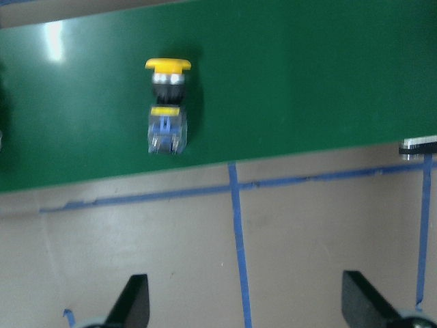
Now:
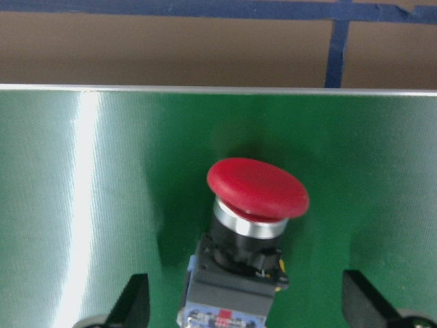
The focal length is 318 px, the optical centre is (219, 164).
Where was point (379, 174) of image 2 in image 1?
[221, 43]
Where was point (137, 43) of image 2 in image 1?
[104, 10]
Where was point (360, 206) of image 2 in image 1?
[216, 61]
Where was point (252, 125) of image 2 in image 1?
[154, 27]
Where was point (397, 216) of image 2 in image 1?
[235, 64]
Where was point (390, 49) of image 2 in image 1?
out of view
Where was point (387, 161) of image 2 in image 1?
[223, 35]
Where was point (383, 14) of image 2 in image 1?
out of view
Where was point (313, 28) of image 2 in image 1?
out of view
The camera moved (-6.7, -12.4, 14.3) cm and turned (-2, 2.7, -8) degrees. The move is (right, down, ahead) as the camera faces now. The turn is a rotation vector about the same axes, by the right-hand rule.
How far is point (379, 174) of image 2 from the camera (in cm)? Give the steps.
Match in image 1: (221, 43)
Lens distortion: small
Corrected for the turn = (221, 43) rotated by (2, -2.7, 8) degrees = (224, 31)
Shift in x = 224 - 379 = -155 px
Pixels from centre = 224 - 219 = 5 px
Depth = (focal length * move right - pixels from centre * move ahead) / shift = (318 * (-6.7) - 5 * 14.3) / (-155) = (-2130.6 - 71.5) / (-155) = -2202.1 / (-155) = 14.2 cm
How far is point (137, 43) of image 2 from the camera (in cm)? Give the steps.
Match in image 1: (104, 10)
Lens distortion: small
Corrected for the turn = (104, 10) rotated by (2, -2.7, 8) degrees = (109, -23)
Shift in y = -23 - 43 = -66 px
Pixels from centre = -23 - 164 = -187 px
Depth = (focal length * move down - pixels from centre * move ahead) / shift = (318 * (-12.4) - (-187) * 14.3) / (-66) = (-3943.2 - (-2674.1)) / (-66) = -1269.1 / (-66) = 19.2 cm
